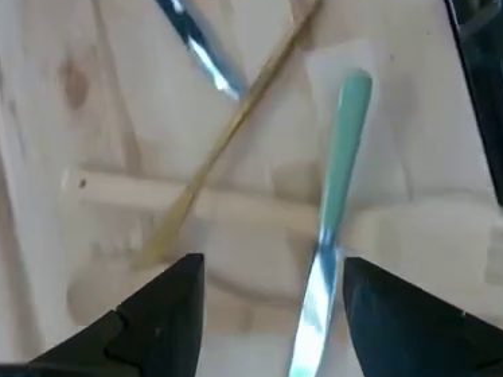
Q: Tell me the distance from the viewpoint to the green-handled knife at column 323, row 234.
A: 272 mm.
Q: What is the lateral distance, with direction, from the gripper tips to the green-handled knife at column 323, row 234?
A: Right by 47 mm.
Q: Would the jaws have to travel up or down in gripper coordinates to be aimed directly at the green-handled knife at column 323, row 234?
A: Down.
